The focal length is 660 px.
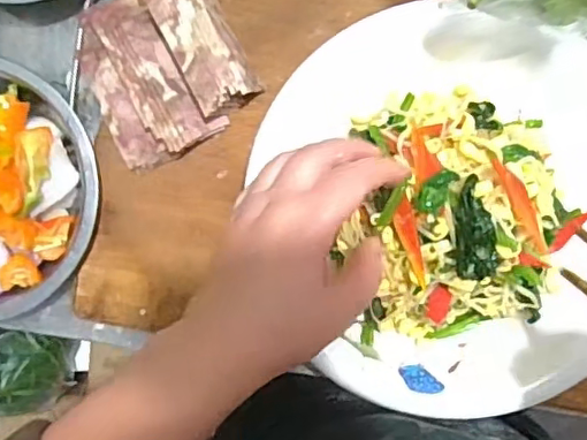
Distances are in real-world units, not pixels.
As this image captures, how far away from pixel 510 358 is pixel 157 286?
0.23 m

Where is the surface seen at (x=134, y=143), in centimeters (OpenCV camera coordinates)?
(-10.4, -5.0, 42.6)

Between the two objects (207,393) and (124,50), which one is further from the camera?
(124,50)

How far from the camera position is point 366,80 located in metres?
0.40

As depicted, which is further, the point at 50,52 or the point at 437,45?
the point at 50,52

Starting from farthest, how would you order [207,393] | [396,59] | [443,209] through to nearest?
[396,59]
[443,209]
[207,393]

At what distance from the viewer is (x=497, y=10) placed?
329mm

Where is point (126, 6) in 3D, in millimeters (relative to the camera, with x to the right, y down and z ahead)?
(-107, -137, 421)

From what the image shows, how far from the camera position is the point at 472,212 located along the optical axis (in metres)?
0.34

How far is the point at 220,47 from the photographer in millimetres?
394

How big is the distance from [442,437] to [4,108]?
0.32m

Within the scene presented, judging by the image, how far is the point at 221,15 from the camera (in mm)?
419

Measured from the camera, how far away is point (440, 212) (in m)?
0.35

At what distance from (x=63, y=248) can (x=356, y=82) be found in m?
0.21

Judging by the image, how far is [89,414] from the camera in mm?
280

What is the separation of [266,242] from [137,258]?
0.548ft

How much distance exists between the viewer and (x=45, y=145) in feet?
1.37

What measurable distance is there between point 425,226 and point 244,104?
0.486 feet

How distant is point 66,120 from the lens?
1.366ft

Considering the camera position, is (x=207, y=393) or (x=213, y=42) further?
(x=213, y=42)

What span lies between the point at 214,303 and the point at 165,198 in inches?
5.76

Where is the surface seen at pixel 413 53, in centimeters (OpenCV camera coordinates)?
(7.1, -9.8, 38.9)

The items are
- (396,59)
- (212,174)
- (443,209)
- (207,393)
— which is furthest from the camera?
(212,174)
